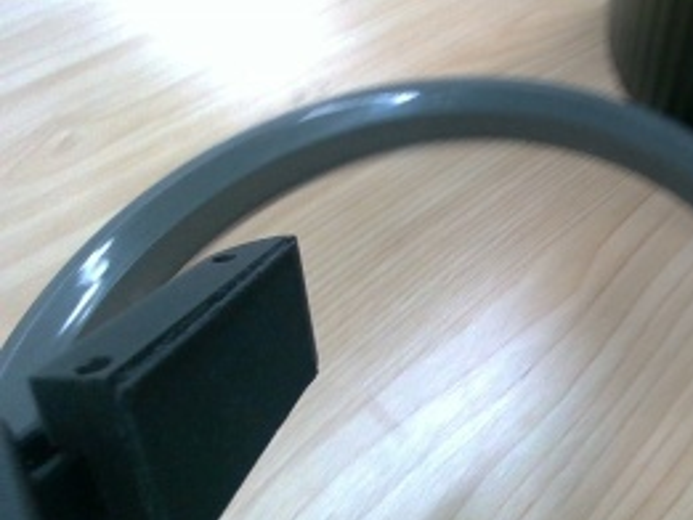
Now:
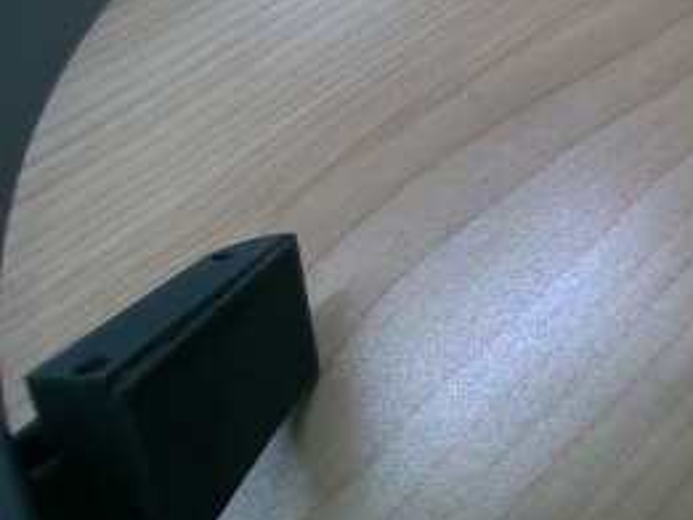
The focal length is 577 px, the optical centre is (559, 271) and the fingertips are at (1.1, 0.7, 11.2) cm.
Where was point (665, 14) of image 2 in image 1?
[502, 336]
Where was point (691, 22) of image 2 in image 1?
[521, 340]
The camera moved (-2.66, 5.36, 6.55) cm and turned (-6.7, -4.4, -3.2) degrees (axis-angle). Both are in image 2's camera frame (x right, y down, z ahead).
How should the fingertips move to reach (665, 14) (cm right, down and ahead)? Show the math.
In image 1: (502, 336)
Lens distortion: small
Without the rotation = (502, 336) rotated by (6.7, 4.4, 3.2) degrees = (545, 266)
Shift in y = 266 - 14 = 252 px
Pixels from centre = 266 - 271 = -5 px
Depth = (focal length * move down - pixels from centre * move ahead) / shift = (577 * 5.36 - (-5) * 6.55) / 252 = (3092.72 - (-32.75)) / 252 = 3125.47 / 252 = 12.4 cm
Right of the camera = (x - centre x) * depth / focal length = (665 - 559) * 12.4 / 577 = 2.3 cm
Down from the camera = (y - centre y) * depth / focal length = (14 - 271) * 12.4 / 577 = -5.5 cm
Offset = (right, down, depth) - fingertips = (2.3, -5.5, 12.4) - (1.1, 0.7, 11.2) = (1.2, -6.2, 1.2) cm
Between the fingers? no
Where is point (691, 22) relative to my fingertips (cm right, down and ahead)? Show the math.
In image 1: (521, 340)
Lens distortion: small
Without the rotation = (521, 340) rotated by (6.7, 4.4, 3.2) degrees = (564, 271)
Shift in y = 271 - 22 = 249 px
Pixels from centre = 271 - 271 = 0 px
Depth = (focal length * move down - pixels from centre * move ahead) / shift = (577 * 5.36 - 0 * 6.55) / 249 = (3092.72 - 0) / 249 = 3092.72 / 249 = 12.4 cm
Right of the camera = (x - centre x) * depth / focal length = (691 - 559) * 12.4 / 577 = 2.8 cm
Down from the camera = (y - centre y) * depth / focal length = (22 - 271) * 12.4 / 577 = -5.4 cm
Offset = (right, down, depth) - fingertips = (2.8, -5.4, 12.4) - (1.1, 0.7, 11.2) = (1.7, -6.1, 1.2) cm
Between the fingers? no
